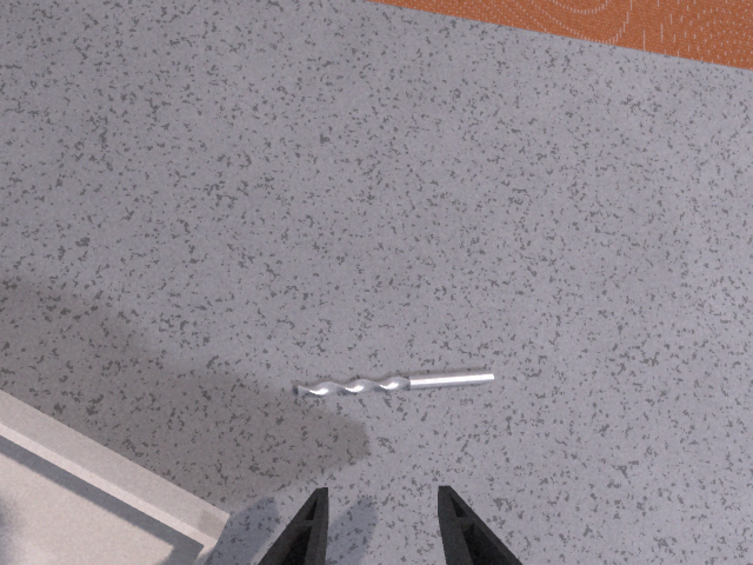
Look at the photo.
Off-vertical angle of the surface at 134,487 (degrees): 0
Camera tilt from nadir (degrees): 12
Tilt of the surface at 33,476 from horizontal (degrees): 0
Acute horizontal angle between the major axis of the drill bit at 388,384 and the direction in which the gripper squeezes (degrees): 3
